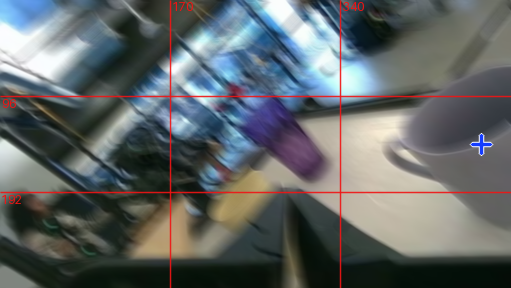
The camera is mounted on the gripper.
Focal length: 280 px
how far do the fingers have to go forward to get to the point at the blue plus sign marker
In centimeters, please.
5

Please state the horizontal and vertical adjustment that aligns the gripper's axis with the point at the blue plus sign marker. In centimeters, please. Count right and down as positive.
[+11, +0]

